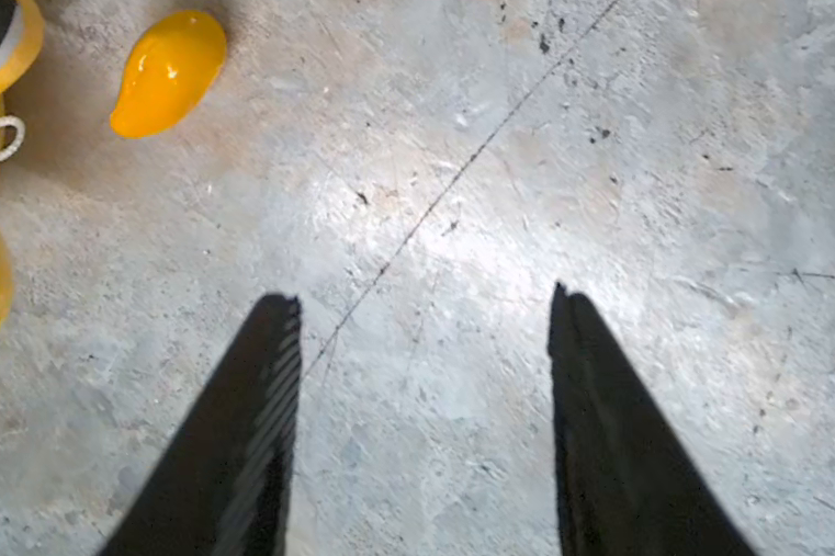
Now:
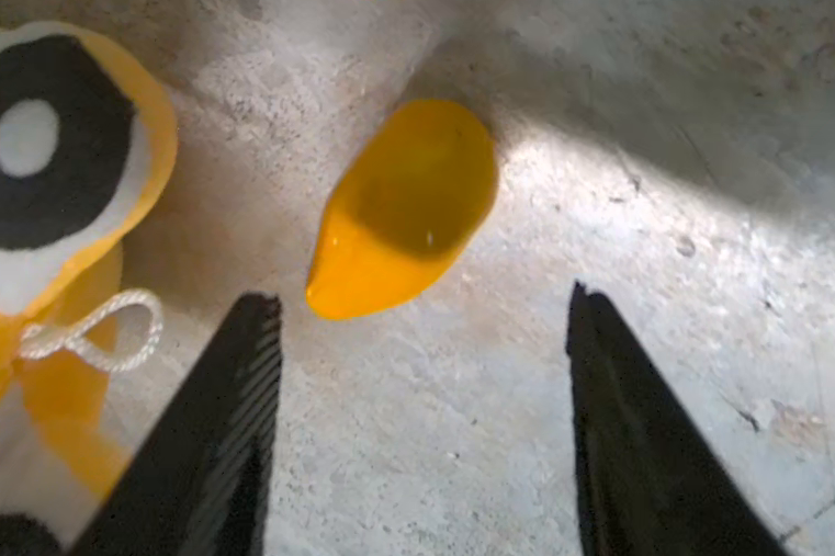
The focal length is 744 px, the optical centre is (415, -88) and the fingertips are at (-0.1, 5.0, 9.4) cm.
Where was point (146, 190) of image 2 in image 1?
[21, 49]
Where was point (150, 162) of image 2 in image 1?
[25, 33]
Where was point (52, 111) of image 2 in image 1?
out of view
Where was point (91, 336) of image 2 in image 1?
out of view
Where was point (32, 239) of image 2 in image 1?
out of view
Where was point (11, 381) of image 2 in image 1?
out of view
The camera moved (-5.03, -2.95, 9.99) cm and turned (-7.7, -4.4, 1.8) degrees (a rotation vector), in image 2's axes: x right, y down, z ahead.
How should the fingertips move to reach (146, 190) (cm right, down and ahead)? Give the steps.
Same point in image 1: (21, 49)
Lens distortion: small
Without the rotation = (21, 49) rotated by (7.7, 4.4, -1.8) degrees = (100, -45)
Disparity in y = -45 - 190 = -235 px
Pixels from centre = -45 - (-88) = 43 px
Depth = (focal length * move down - pixels from centre * move ahead) / disparity = (744 * (-2.95) - 43 * 9.99) / (-235) = (-2194.8 - 429.57) / (-235) = -2624.37 / (-235) = 11.2 cm
Right of the camera: about -4.0 cm
Down from the camera: about 3.9 cm
From the fingertips = (right, down, depth) - fingertips = (-4.0, 3.9, 11.2) - (-0.1, 5.0, 9.4) = (-3.9, -1.1, 1.8) cm
Would the fingertips close on that exact spot? no
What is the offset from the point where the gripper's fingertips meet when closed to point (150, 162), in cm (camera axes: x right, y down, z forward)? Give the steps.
Same point in image 1: (25, 33)
Lens distortion: small
Without the rotation = (25, 33) rotated by (7.7, 4.4, -1.8) degrees = (102, -60)
Disparity in y = -60 - 162 = -222 px
Pixels from centre = -60 - (-88) = 28 px
Depth = (focal length * move down - pixels from centre * move ahead) / disparity = (744 * (-2.95) - 28 * 9.99) / (-222) = (-2194.8 - 279.72) / (-222) = -2474.52 / (-222) = 11.1 cm
Right of the camera: about -4.0 cm
Down from the camera: about 3.5 cm
From the fingertips = (right, down, depth) - fingertips = (-4.0, 3.5, 11.1) - (-0.1, 5.0, 9.4) = (-3.9, -1.5, 1.7) cm
Would the fingertips close on that exact spot? no
